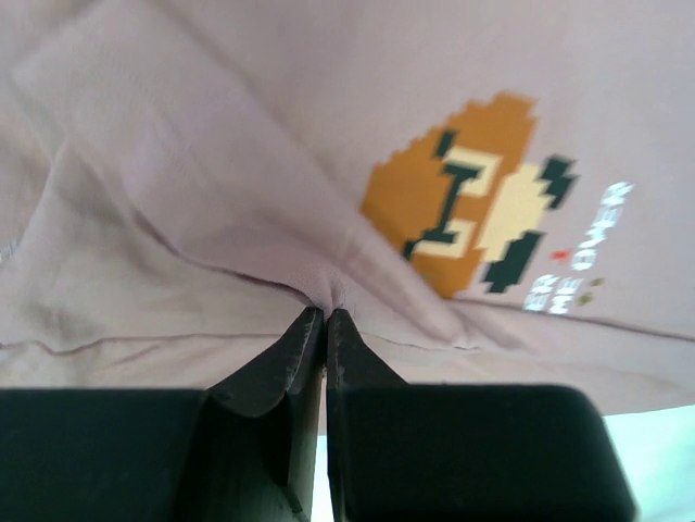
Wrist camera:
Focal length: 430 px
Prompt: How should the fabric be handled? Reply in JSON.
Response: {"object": "fabric", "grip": "gentle pinch on a fold", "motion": "lift slowly", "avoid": "sharp tugging"}

Prompt: I'd like the distance from the camera to the t-shirt seen at (217, 163). Give it in cm. Reply in plain English.
Response: Relative to the camera, the t-shirt seen at (217, 163) sits at a depth of 16.5 centimetres.

Prompt: Find the depth of the point seen at (467, 196). Give it in cm. Reply in plain English.
Response: Seen from the camera, the point seen at (467, 196) lies at a depth of 20.8 centimetres.

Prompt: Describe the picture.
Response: Dark gripper jaws meet at a fold of pale pinkish-beige fabric that has an orange, cream and dark green print with white lettering.

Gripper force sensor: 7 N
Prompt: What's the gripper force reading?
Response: 7 N

Prompt: Pixel (536, 171) — depth? Give it in cm. Reply in plain English.
Response: Pixel (536, 171) has a depth from the camera of 21.3 centimetres.

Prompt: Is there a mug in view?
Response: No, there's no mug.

